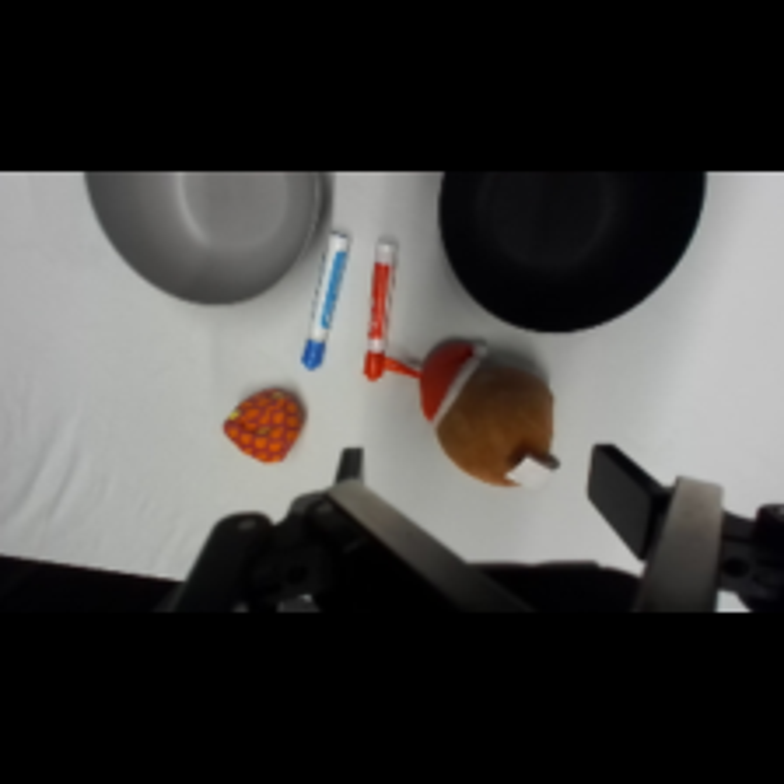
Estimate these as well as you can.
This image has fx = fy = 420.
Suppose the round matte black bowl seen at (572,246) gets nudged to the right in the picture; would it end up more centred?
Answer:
no
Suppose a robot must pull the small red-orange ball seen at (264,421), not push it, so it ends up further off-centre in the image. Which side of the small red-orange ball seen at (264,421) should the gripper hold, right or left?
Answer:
left
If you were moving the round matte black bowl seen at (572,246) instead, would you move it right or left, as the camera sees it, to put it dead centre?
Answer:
left
